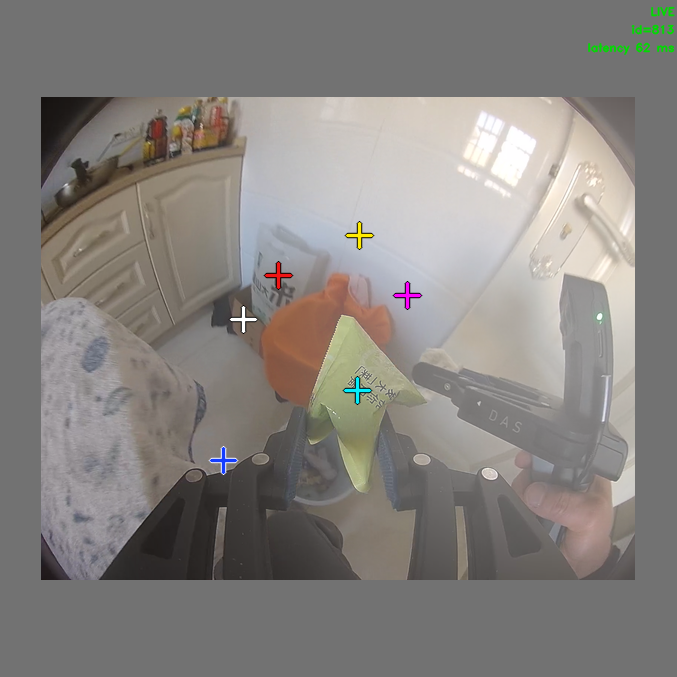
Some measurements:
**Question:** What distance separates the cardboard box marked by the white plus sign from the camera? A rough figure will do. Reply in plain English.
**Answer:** Along the camera's viewing axis, the cardboard box marked by the white plus sign is 856mm out.

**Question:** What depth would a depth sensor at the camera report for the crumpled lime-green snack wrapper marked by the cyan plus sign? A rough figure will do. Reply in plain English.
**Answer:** Along the camera's viewing axis, the crumpled lime-green snack wrapper marked by the cyan plus sign is 107mm out.

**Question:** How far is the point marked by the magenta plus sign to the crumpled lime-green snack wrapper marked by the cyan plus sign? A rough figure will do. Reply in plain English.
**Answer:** The estimated distance from the crumpled lime-green snack wrapper marked by the cyan plus sign to the point marked by the magenta plus sign is 526mm.

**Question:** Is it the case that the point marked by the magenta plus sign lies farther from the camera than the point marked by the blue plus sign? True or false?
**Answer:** false

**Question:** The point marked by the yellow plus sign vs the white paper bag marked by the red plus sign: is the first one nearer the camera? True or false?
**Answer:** true

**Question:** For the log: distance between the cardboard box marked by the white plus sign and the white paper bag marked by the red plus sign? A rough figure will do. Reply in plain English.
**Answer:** The vector from the cardboard box marked by the white plus sign to the white paper bag marked by the red plus sign has a length of 296mm.

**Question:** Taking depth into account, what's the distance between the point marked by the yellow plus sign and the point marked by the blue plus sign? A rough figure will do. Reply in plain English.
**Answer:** The Euclidean distance from the point marked by the yellow plus sign to the point marked by the blue plus sign measures 828mm.

